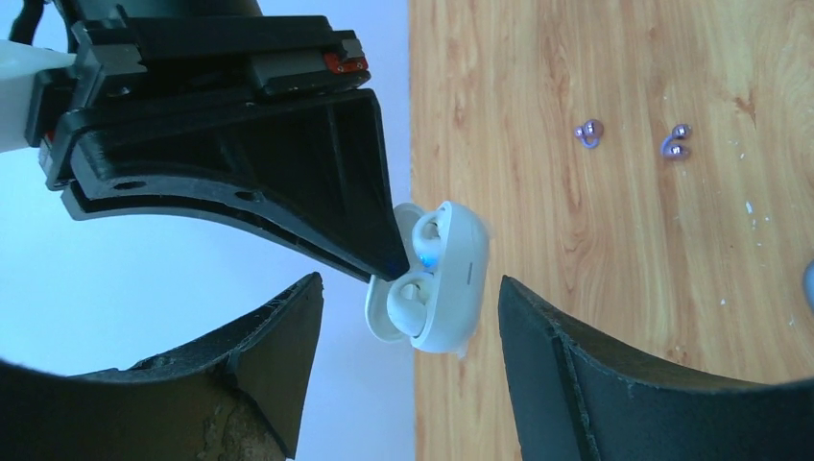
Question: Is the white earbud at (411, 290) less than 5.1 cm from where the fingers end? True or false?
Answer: True

